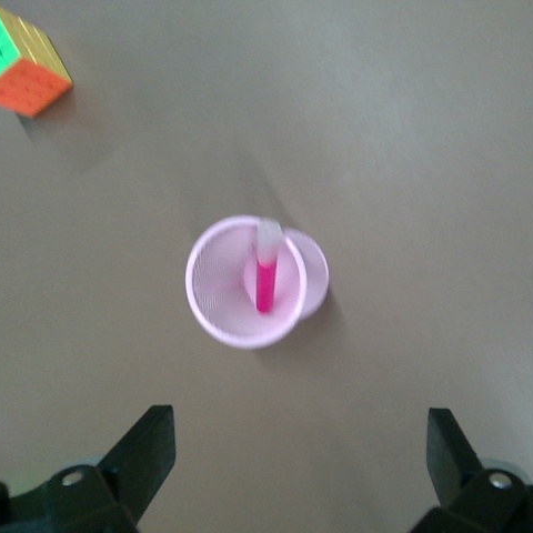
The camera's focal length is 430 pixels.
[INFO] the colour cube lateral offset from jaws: Left 26.0 centimeters
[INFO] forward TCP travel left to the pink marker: 18.3 centimeters
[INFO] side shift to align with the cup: Left 8.1 centimeters
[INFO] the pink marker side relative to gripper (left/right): Left
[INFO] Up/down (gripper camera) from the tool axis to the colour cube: Up
